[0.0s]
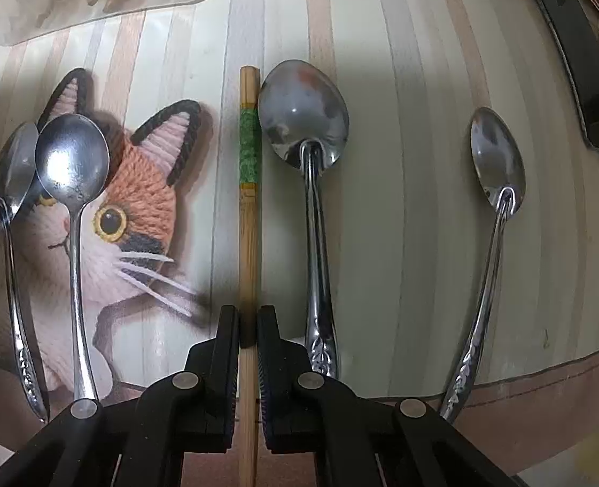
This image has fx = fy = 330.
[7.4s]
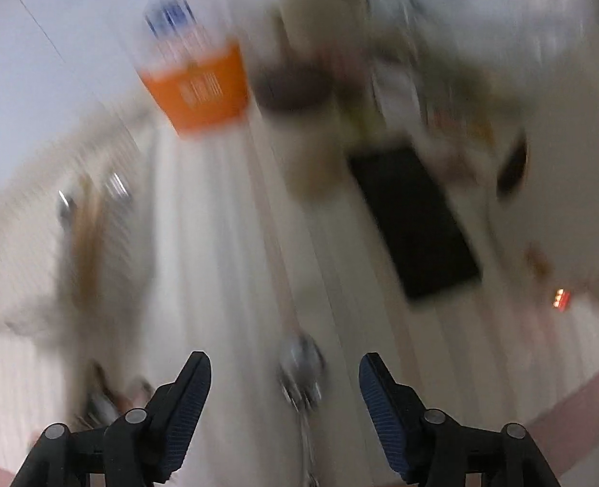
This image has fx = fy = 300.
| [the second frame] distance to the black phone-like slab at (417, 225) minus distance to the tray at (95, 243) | -5.2cm |
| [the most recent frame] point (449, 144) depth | 27.7cm |
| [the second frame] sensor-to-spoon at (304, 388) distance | 20.8cm |
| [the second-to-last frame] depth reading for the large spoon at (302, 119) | 12.6cm |
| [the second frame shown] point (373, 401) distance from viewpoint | 8.7cm |
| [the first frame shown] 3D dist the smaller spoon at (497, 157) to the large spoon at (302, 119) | 10.0cm |
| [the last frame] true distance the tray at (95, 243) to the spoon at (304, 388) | 28.6cm |
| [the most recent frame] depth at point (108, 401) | 21.4cm |
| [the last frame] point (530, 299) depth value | 20.4cm |
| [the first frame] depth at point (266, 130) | 12.9cm |
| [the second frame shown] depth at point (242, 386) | 21.6cm |
